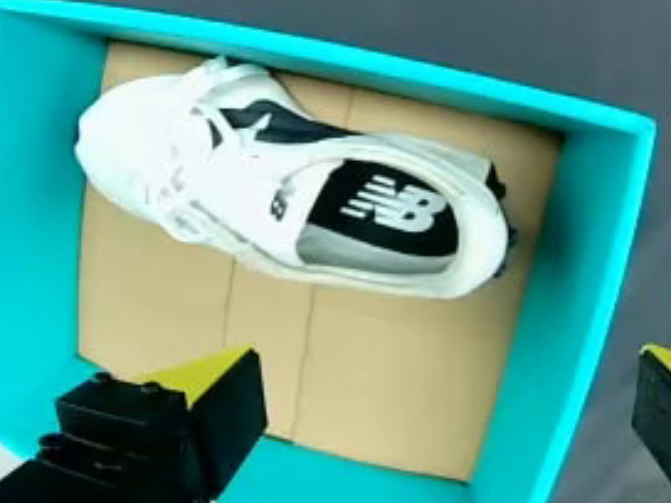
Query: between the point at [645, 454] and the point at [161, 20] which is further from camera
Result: The point at [645, 454]
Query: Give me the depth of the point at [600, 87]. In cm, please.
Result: Approximately 30.9 cm
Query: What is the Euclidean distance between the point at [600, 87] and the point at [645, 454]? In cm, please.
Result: Approximately 31.0 cm
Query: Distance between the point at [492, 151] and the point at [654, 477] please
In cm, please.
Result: Approximately 32.6 cm
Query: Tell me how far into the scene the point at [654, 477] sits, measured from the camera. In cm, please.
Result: Approximately 37.0 cm
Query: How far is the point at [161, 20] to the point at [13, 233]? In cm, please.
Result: Approximately 20.8 cm
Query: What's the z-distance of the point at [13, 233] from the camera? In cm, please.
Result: Approximately 32.5 cm
